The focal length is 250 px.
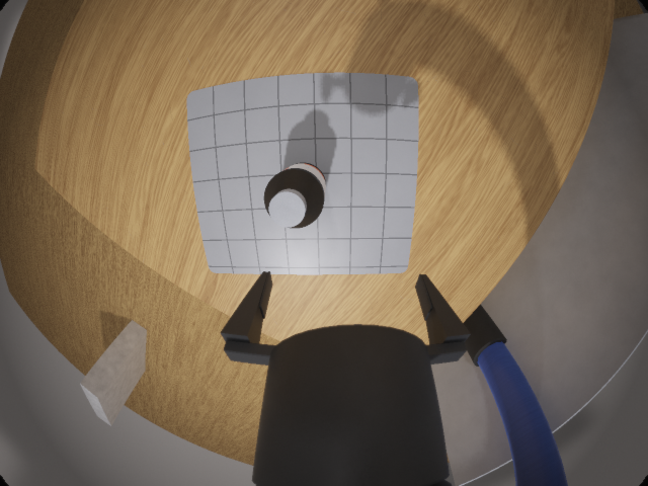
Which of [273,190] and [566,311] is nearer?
[273,190]

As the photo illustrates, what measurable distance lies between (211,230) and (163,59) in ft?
0.921

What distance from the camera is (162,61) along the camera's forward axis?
9.44 inches

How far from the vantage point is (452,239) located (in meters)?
0.337

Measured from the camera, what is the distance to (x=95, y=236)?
4.212 feet

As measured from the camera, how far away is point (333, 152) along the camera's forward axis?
29.5 cm

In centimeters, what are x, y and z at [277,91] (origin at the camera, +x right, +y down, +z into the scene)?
(-5.7, -18.9, 26.6)

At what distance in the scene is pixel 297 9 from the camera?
8.63 inches

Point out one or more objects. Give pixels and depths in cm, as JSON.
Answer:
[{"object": "bottle", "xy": [293, 201], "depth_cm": 19.5}]

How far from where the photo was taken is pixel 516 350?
362 mm

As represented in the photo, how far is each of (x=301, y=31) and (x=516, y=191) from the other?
0.388m

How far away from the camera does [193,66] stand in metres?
0.248

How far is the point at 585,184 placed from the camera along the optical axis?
0.326m

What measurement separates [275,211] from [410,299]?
281 millimetres

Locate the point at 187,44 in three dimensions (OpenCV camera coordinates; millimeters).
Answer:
(-193, -282, 233)

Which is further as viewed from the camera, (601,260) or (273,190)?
(601,260)

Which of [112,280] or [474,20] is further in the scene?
[112,280]

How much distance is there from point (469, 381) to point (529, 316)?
0.195 m
